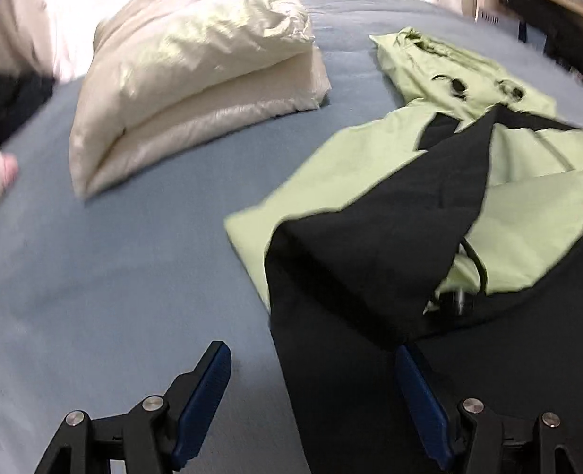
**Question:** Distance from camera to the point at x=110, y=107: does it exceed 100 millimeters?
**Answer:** Yes.

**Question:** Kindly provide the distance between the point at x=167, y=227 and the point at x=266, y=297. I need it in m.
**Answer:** 0.102 meters.

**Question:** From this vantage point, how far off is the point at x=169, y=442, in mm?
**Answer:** 57 millimeters.

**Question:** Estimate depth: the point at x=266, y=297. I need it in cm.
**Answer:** 14.2 centimeters.

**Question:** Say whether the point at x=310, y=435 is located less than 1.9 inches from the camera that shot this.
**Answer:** No.

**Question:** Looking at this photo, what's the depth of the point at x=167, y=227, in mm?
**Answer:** 196 millimeters.

